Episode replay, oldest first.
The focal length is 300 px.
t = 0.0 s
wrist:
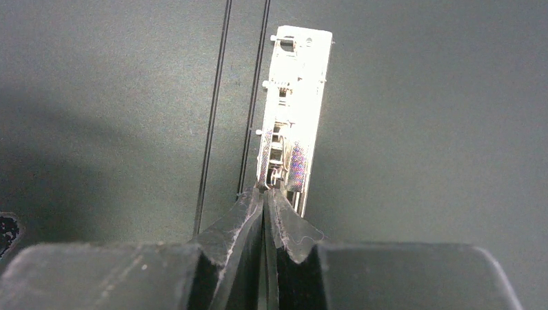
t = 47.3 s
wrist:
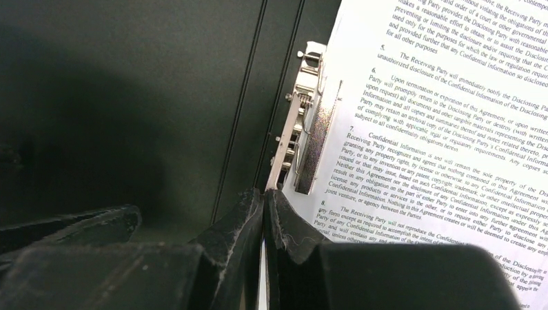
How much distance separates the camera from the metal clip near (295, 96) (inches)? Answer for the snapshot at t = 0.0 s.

~6.0 inches

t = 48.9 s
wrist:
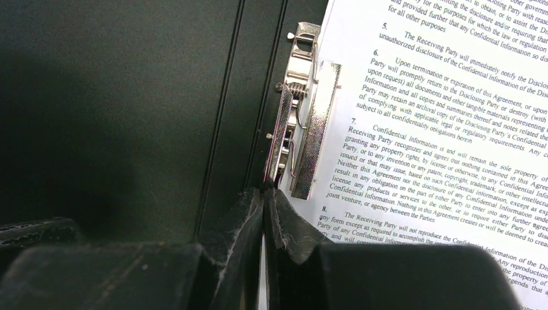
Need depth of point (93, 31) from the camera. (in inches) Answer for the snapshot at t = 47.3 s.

~6.1 inches

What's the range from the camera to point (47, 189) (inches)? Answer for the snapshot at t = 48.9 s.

~5.6 inches

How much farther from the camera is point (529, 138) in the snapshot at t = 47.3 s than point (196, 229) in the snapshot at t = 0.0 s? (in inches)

1.0 inches

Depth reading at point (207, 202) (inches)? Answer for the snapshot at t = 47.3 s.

~7.0 inches

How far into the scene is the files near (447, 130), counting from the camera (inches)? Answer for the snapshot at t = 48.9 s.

~5.9 inches

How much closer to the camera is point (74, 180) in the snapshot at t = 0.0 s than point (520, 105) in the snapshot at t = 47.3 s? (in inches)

1.0 inches

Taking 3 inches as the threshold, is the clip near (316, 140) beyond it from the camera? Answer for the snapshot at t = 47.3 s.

yes

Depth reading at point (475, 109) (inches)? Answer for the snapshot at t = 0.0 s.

~6.4 inches

